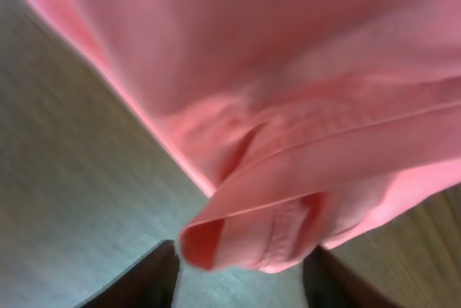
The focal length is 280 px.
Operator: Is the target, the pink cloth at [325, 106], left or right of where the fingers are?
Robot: right
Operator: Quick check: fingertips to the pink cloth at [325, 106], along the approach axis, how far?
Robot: 0.5 in
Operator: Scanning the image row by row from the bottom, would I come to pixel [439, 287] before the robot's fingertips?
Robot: yes
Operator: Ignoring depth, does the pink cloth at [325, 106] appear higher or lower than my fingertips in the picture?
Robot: higher
